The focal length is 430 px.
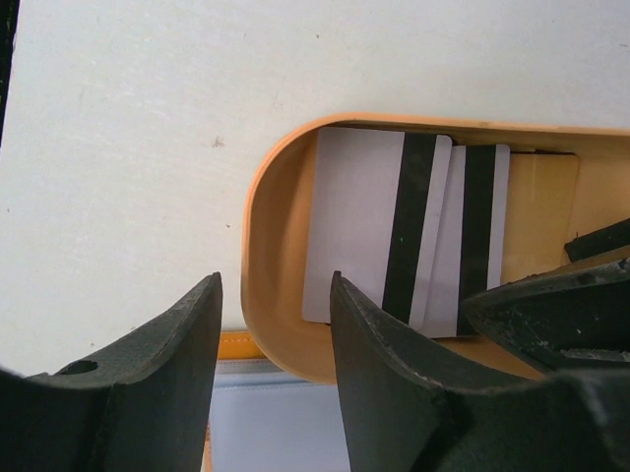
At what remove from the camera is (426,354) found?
3.26 inches

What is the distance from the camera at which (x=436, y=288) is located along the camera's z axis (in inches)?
7.59

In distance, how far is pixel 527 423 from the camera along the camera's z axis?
4.0 centimetres

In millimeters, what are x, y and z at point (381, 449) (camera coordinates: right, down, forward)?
(12, 39, 78)

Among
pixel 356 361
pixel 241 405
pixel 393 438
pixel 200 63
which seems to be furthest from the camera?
pixel 241 405

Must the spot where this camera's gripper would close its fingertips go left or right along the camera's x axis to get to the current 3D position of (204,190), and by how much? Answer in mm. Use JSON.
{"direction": "left", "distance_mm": 34}

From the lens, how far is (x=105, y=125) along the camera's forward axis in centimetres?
17.0

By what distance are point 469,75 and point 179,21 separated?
0.124 m

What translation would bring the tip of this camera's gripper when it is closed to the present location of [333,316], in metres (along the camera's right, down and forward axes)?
(0.020, 0.009, -0.009)

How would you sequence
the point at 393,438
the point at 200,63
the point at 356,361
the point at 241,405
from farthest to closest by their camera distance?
the point at 241,405, the point at 200,63, the point at 356,361, the point at 393,438

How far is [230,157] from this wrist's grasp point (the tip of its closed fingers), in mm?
64

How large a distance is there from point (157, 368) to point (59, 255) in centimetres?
14.0

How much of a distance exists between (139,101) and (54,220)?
2.52 inches

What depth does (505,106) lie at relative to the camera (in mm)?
195

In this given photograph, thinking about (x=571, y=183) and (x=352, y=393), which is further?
(x=571, y=183)

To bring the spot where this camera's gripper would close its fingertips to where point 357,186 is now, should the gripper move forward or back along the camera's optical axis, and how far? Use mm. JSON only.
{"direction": "forward", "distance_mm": 31}

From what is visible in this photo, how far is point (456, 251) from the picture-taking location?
0.190 m

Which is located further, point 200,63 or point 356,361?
point 200,63

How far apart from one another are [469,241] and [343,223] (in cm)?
5.6

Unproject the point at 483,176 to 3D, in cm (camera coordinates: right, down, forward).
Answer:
(7.1, -2.5, 18.5)

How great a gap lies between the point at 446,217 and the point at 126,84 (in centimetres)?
14.5

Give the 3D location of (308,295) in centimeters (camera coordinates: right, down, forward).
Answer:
(-0.3, 2.6, 18.6)

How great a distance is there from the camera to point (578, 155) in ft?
0.649

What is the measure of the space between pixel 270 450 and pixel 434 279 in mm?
113

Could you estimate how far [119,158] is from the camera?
17.4 cm

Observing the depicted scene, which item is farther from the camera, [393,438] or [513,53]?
[513,53]

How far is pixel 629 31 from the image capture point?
0.643 ft
